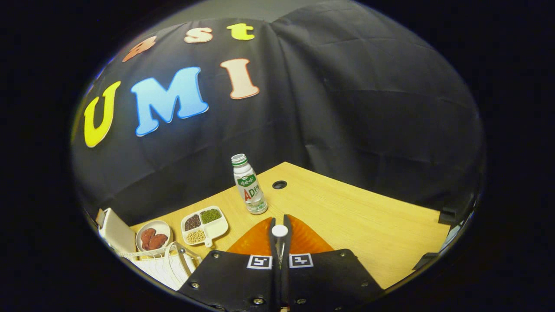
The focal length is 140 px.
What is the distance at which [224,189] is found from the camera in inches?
26.74

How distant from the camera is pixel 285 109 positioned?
813 millimetres

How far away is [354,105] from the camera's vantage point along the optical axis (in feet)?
2.002

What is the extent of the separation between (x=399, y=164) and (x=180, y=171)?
3.478ft

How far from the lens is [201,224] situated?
0.335 meters

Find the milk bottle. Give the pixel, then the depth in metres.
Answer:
(249, 185), 0.341 metres

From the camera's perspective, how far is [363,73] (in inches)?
18.78

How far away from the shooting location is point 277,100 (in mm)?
779

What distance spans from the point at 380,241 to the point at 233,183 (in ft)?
2.272

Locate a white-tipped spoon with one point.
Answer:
(280, 236)

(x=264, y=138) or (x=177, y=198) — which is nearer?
(x=177, y=198)

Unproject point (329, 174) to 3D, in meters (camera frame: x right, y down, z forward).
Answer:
(0.313, 0.100, 0.890)

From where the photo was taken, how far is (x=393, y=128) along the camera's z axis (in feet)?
1.652

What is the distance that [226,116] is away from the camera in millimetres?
623

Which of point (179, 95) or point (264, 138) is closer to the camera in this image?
point (179, 95)

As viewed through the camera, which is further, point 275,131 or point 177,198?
point 275,131

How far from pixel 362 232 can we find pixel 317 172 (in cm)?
67.7

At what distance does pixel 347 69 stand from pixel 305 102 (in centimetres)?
35.2

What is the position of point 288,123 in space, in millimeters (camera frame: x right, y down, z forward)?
(44, -270, 854)
